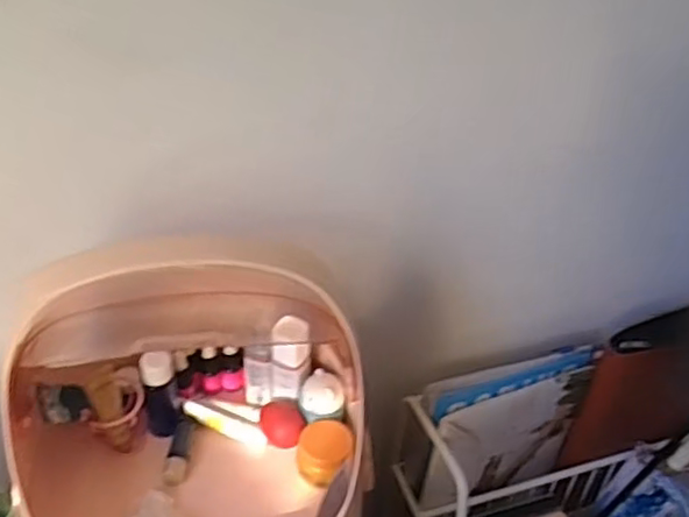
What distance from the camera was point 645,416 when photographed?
0.927 metres

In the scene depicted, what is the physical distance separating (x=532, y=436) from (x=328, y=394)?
0.357 meters

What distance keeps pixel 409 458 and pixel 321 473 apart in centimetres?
31.5

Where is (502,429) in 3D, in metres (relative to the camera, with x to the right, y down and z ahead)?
(0.189, 0.204, 0.874)

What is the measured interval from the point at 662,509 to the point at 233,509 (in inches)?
22.39

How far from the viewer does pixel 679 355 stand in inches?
32.52

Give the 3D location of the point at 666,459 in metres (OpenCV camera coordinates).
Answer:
(0.405, 0.253, 0.919)

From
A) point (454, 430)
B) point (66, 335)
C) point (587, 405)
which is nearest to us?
point (66, 335)

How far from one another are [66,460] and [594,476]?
2.262 ft

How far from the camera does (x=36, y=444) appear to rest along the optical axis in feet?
2.160

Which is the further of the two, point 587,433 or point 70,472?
point 587,433

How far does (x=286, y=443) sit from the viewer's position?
2.239 ft

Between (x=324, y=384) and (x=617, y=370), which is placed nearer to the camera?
(x=324, y=384)

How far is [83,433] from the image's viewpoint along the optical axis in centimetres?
68.9

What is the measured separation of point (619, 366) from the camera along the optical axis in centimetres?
85.8

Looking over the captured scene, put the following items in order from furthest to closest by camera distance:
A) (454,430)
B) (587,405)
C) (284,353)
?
(587,405) > (454,430) > (284,353)

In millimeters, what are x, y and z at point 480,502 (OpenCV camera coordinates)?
(174, 313, 936)

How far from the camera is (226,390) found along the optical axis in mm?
764

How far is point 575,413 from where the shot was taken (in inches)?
36.62

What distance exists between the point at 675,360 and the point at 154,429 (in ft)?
1.892

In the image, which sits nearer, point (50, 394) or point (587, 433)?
point (50, 394)

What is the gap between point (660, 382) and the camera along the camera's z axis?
0.865 meters

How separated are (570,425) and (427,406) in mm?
234
